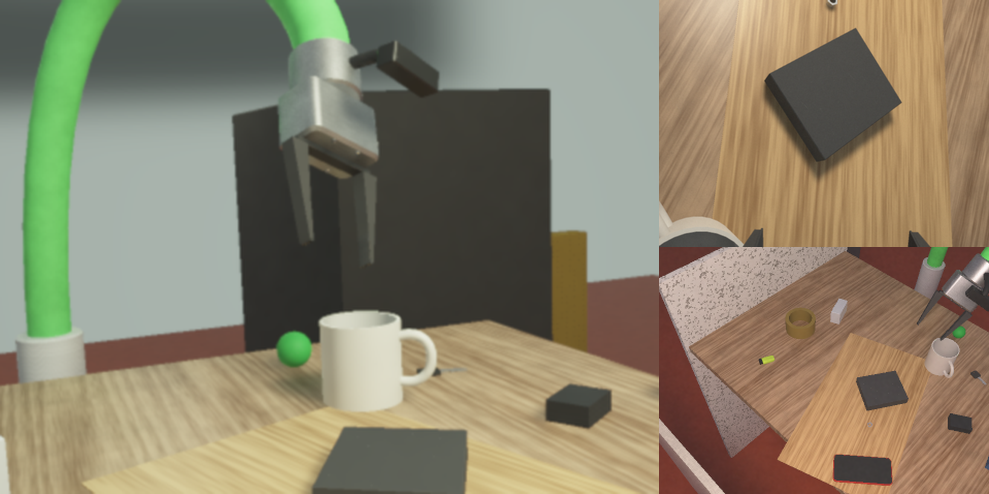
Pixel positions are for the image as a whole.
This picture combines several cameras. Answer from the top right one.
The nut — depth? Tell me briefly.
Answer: I'd estimate 37.9 cm.
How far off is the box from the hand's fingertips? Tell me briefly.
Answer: Close to 19.7 cm.
